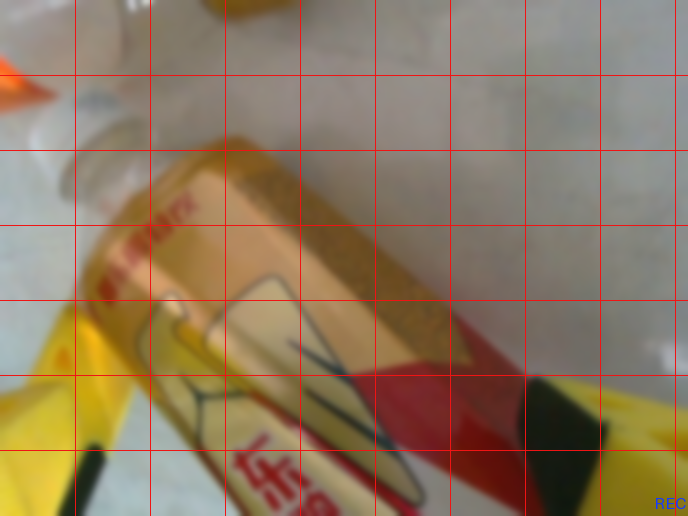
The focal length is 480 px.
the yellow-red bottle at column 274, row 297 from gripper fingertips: 2 cm
